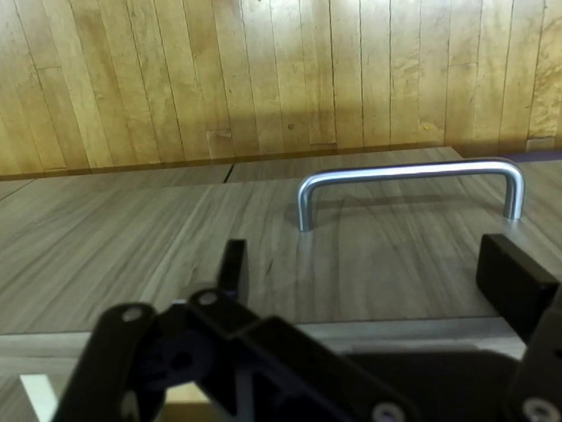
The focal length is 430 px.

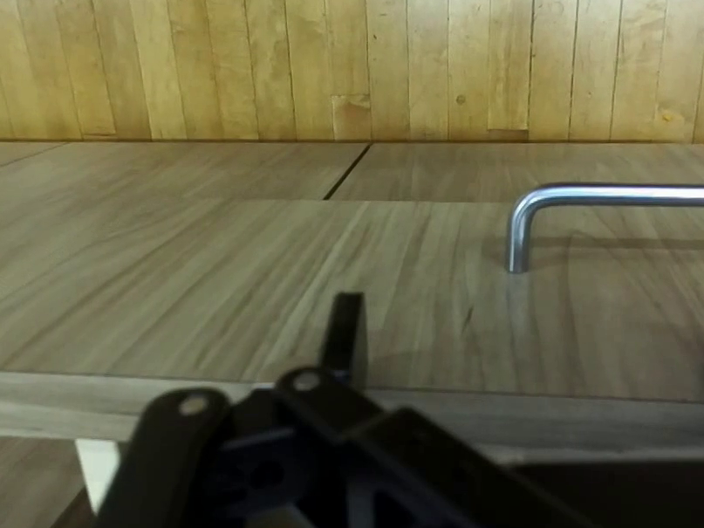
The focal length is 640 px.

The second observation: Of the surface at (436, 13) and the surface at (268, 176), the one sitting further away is the surface at (436, 13).
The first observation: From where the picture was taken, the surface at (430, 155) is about 81 cm away.
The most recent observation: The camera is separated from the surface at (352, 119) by 94 cm.
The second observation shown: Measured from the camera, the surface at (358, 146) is 84 cm away.
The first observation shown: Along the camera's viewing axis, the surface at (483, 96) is 90 cm out.
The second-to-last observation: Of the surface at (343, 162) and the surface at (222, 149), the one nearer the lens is the surface at (343, 162).
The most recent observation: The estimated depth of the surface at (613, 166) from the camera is 71 cm.
